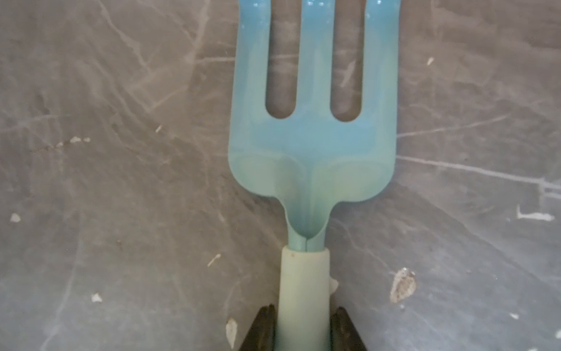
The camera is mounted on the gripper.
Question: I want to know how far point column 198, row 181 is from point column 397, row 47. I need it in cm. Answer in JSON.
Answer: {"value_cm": 9.2}

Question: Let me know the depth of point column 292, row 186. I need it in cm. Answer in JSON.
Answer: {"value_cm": 9.4}

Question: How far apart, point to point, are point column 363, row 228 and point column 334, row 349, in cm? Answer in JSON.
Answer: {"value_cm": 4.0}

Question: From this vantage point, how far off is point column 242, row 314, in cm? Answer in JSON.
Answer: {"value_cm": 9.8}

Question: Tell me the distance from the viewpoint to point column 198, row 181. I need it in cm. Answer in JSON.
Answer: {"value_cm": 10.2}

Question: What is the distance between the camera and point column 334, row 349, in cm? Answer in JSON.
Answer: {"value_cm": 7.8}

